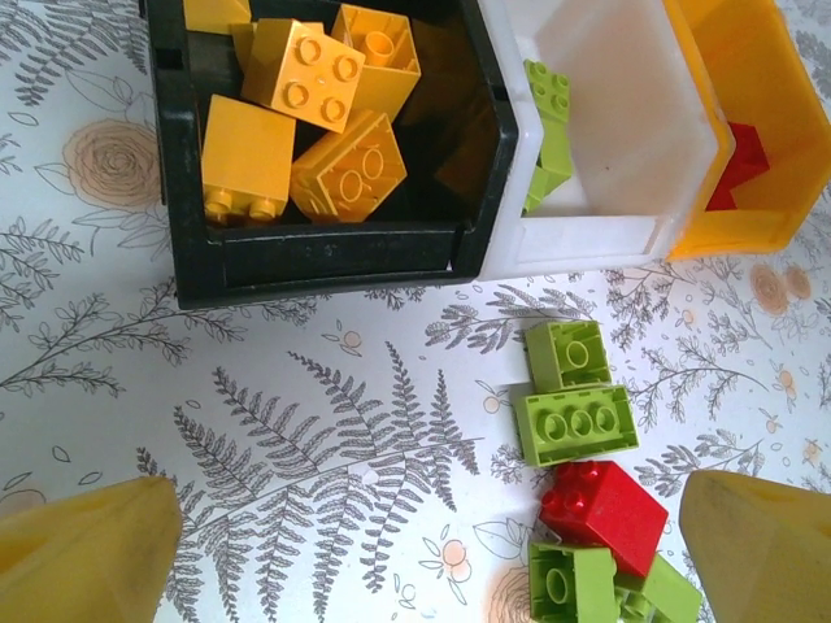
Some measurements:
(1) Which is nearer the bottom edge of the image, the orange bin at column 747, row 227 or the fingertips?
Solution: The fingertips are nearer the bottom of the image than the orange bin at column 747, row 227.
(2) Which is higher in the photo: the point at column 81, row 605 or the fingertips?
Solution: The fingertips are higher in the photo.
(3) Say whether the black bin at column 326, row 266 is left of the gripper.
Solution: Yes
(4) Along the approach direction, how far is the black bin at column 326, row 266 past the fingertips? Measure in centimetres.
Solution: 10.4 cm along the approach axis.
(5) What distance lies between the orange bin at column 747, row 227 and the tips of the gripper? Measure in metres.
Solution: The fingertips are 0.299 m from the orange bin at column 747, row 227.
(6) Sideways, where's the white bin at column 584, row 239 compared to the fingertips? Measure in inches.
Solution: It's 3.0 in to the right.
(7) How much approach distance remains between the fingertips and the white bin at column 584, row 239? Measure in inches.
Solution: About 6.5 in, forward only.
